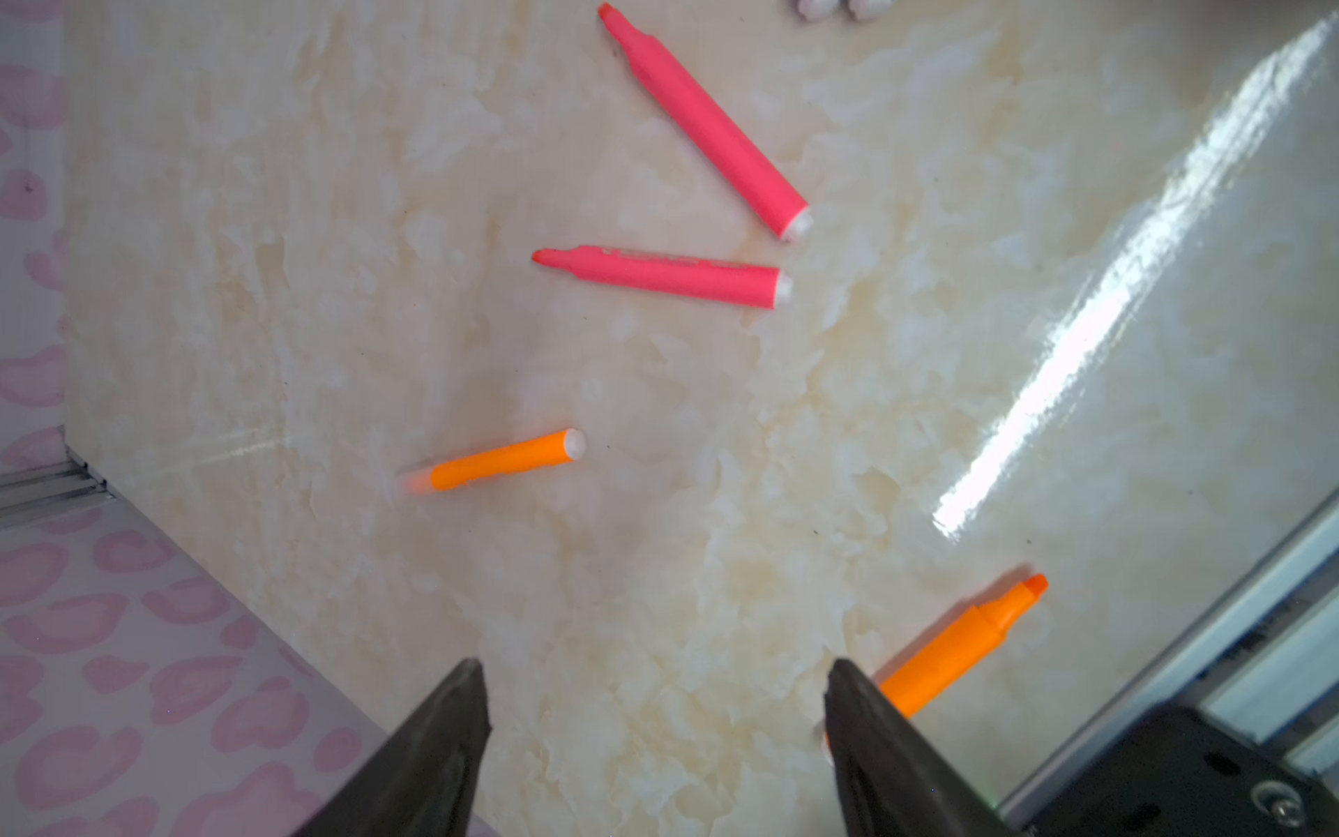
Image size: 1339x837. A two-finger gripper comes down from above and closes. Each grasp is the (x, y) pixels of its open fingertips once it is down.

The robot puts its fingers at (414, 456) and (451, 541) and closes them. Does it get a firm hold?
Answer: No

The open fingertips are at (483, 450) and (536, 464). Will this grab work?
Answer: No

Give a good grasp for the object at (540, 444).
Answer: [[500, 425], [519, 488]]

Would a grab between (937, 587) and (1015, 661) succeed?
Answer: Yes

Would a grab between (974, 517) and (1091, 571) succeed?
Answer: No

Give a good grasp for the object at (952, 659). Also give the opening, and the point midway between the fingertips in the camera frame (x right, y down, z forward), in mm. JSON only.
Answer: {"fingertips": [[928, 603], [999, 663]], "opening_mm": 35, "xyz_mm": [133, 86, 200]}

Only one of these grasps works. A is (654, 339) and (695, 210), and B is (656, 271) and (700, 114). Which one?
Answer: A

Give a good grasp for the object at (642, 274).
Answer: [[649, 317], [660, 230]]

